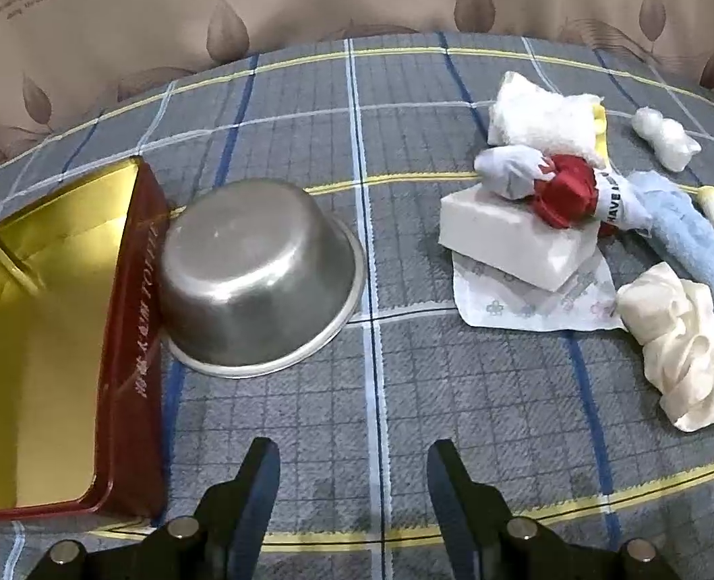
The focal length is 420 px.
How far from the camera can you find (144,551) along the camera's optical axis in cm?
6.0

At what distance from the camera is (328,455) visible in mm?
172

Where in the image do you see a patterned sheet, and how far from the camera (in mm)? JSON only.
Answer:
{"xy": [532, 296], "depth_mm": 201}

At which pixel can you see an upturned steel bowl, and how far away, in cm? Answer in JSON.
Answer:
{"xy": [256, 282], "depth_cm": 18.8}

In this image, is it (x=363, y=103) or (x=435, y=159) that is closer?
(x=435, y=159)

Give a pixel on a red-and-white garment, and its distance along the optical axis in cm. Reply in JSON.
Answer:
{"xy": [561, 192], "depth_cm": 15.4}

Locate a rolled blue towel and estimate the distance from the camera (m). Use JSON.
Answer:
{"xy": [688, 239], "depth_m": 0.195}

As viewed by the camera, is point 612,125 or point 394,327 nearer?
point 394,327

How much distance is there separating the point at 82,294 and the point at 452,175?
274mm

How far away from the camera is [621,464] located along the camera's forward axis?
150 mm

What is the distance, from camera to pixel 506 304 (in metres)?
0.201

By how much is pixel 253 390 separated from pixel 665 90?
0.585 meters

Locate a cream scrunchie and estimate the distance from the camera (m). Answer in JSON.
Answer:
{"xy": [688, 358], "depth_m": 0.148}

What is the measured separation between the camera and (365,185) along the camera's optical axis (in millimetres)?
278

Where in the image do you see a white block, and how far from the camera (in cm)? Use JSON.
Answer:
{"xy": [514, 242], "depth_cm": 18.5}

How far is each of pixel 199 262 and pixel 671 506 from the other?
0.262 m

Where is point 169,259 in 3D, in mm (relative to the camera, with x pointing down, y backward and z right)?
(-17, -198, -96)

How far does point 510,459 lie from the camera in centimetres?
16.1

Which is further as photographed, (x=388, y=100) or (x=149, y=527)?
(x=388, y=100)

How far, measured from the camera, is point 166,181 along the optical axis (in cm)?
30.8

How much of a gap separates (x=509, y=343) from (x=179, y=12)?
472 mm

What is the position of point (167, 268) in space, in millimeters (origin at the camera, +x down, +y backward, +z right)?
(-13, -196, -96)

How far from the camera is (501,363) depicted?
7.44 inches
